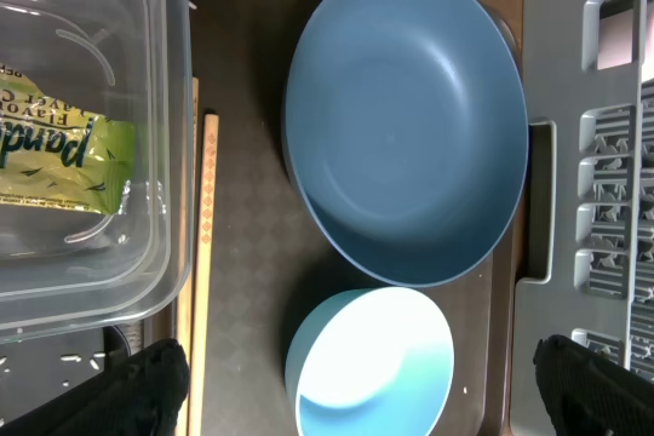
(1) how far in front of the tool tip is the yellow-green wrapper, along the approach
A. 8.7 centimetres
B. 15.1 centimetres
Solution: A. 8.7 centimetres
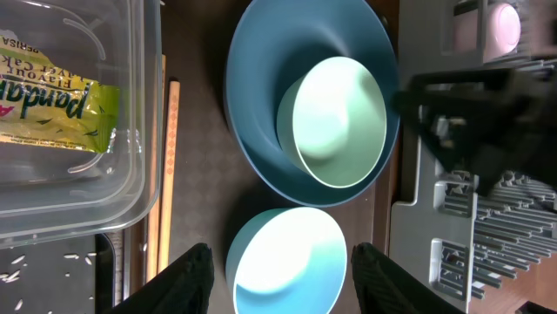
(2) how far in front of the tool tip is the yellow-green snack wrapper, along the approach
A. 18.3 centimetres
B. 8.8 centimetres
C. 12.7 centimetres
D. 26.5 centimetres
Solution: B. 8.8 centimetres
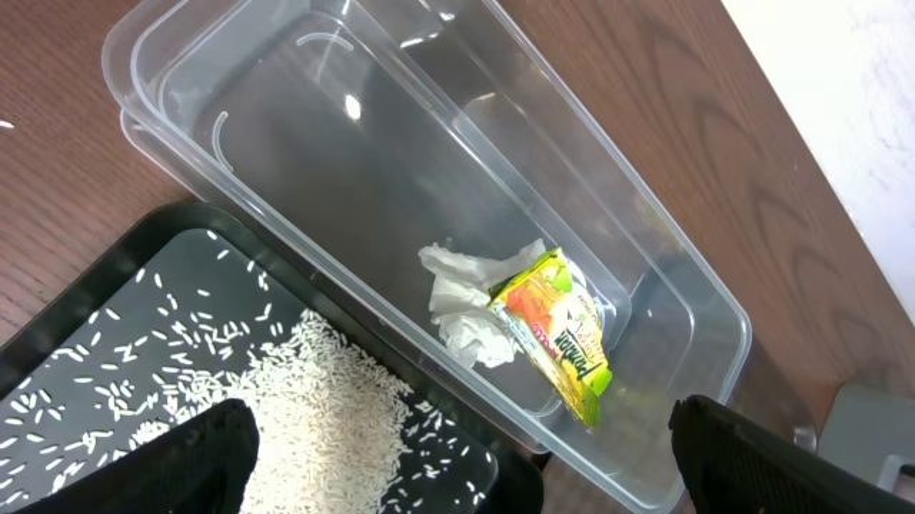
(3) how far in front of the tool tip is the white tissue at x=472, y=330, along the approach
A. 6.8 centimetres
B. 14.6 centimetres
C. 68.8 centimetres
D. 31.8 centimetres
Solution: B. 14.6 centimetres
